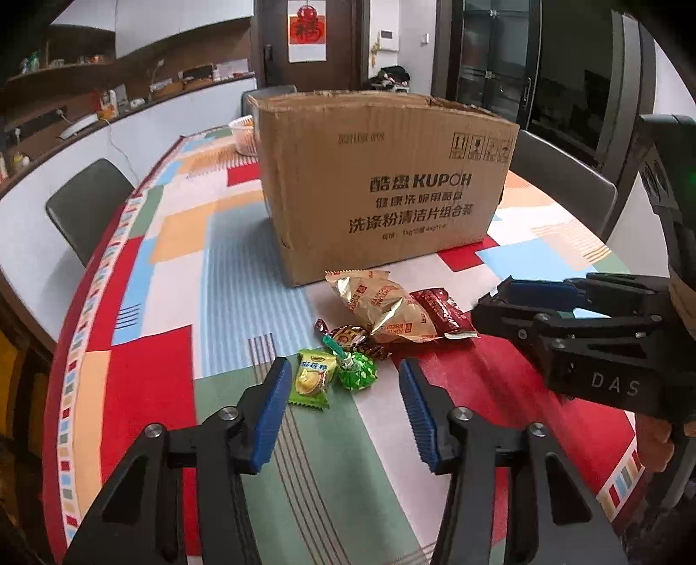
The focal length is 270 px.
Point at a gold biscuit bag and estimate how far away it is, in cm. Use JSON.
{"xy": [392, 316], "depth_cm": 17.1}
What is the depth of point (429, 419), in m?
0.07
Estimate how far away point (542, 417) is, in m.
0.15
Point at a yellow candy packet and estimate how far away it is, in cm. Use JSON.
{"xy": [315, 371], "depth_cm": 16.7}
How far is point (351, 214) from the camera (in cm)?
19.7
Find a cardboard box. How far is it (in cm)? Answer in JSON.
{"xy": [370, 179], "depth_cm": 18.0}
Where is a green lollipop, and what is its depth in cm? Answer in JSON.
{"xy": [356, 371], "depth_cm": 16.0}
